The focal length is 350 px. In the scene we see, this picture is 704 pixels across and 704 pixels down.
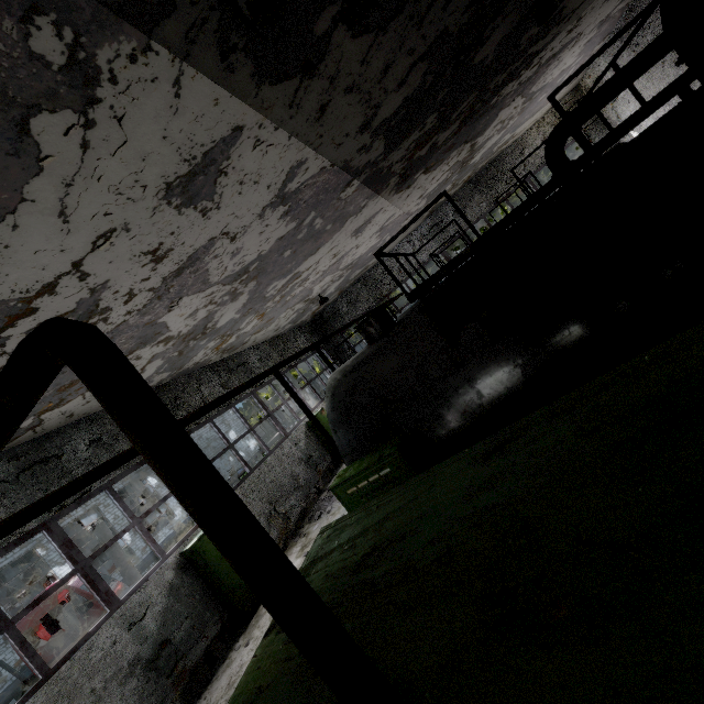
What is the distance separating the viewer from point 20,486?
7648 millimetres

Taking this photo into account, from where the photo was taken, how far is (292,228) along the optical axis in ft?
26.5

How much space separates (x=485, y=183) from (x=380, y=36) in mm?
15811

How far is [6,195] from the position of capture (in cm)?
315

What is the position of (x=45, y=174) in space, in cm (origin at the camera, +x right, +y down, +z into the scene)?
(-281, -163, 323)

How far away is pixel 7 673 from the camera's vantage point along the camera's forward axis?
2067 centimetres

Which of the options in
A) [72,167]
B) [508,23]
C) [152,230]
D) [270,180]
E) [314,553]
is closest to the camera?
[314,553]

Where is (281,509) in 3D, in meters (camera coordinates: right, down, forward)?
(-2.51, 5.59, 12.46)

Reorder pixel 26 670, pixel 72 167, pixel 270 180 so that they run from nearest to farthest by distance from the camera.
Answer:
pixel 72 167 < pixel 270 180 < pixel 26 670

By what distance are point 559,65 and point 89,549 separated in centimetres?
5817

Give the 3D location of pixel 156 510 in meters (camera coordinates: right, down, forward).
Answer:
(-21.94, 17.86, 39.56)

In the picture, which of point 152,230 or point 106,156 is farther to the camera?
point 152,230

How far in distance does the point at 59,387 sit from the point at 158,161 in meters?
5.57

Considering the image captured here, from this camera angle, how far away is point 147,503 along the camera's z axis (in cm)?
4091

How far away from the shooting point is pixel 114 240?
4.56 meters

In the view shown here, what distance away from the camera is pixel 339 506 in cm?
1177

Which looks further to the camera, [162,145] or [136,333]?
[136,333]

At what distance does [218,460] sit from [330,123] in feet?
133

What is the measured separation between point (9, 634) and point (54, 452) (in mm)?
3536

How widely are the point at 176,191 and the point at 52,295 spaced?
7.02 feet

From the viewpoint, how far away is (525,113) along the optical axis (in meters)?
14.1

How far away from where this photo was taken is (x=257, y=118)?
4.43 meters
